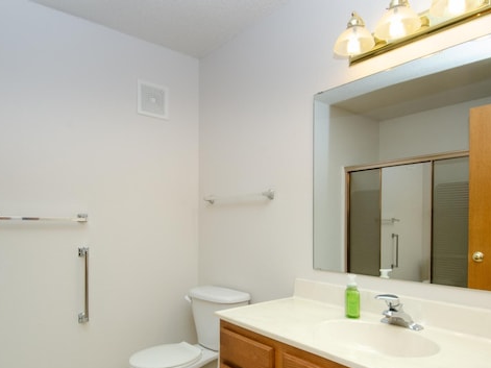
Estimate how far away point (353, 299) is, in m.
1.549
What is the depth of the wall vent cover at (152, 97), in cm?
251.0
